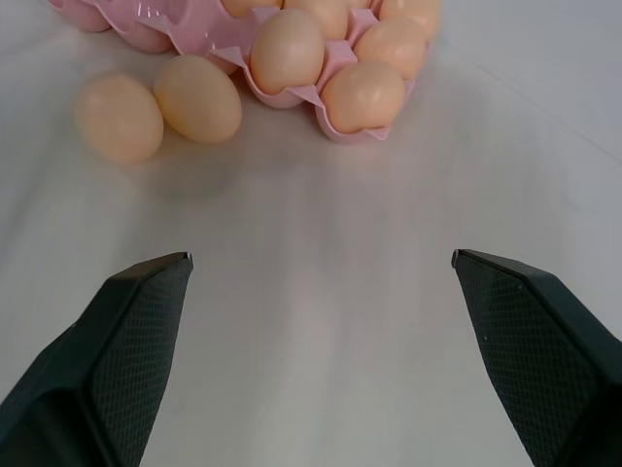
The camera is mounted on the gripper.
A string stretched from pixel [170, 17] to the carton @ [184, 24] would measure 0.9 centimeters.
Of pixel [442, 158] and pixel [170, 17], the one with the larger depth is pixel [442, 158].
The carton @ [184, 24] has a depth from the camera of 20.2 centimeters.
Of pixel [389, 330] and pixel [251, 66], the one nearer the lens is pixel [389, 330].
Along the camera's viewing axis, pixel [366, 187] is 21.9 centimeters out.
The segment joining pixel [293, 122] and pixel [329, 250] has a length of 8.6 centimeters.
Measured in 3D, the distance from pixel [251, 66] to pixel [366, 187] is 9.1 centimeters.
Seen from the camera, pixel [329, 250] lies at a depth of 19.6 centimeters.
